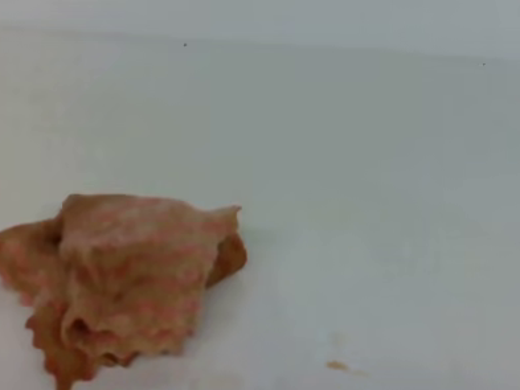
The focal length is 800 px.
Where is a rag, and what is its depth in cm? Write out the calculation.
Position in the image: (117, 280)
Edges: (27, 322), (235, 218)
Span in pixels = sqrt((235 - 27)^2 + (322 - 218)^2) = 233 px
Actual span: about 8.9 cm
Depth = focal length * actual span / span in pixels = 800 * 8.9 / 233 = 30.6 cm
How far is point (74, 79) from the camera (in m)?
0.44
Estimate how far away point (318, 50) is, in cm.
47.5
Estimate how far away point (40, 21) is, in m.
0.48
